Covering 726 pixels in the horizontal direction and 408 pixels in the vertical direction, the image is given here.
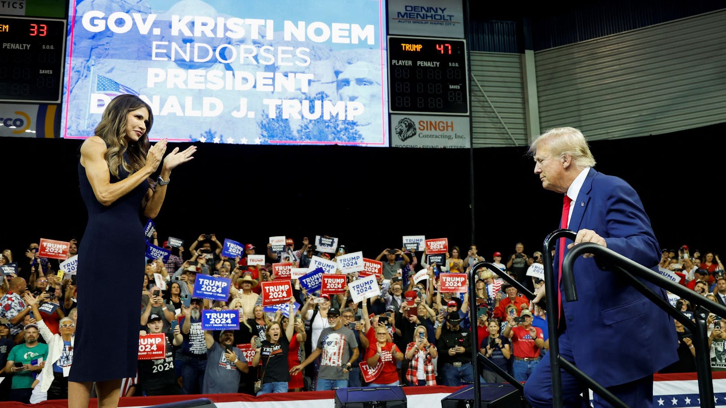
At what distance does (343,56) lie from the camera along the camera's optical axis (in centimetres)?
1002

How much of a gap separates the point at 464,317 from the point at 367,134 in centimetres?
394

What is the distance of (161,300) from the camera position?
6543 millimetres

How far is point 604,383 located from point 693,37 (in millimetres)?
12654

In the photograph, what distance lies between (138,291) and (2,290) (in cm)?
628

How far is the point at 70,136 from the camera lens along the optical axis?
30.2ft

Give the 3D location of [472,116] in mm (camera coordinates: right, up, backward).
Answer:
(2366, 1895, -12852)

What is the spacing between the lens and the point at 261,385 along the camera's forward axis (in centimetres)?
621

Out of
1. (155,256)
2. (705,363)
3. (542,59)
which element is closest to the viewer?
(705,363)

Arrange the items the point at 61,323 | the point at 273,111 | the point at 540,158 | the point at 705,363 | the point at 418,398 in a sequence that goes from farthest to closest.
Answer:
the point at 273,111 > the point at 61,323 > the point at 418,398 > the point at 540,158 > the point at 705,363

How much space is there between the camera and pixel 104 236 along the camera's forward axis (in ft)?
5.73

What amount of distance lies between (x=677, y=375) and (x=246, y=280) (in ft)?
15.7

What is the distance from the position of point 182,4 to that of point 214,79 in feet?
4.54

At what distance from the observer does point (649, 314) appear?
1.80 metres

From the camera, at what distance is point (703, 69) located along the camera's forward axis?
39.7 ft

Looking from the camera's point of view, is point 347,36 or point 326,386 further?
point 347,36

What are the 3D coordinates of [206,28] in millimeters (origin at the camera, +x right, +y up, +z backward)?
(-2550, 2854, -9680)

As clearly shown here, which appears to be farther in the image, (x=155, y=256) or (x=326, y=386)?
(x=155, y=256)

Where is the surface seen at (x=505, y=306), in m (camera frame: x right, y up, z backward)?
(1.81, -1.31, -7.58)

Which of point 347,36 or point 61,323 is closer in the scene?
point 61,323

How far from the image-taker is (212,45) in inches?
380

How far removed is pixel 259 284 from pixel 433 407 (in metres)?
4.06

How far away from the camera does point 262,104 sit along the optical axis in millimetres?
9695
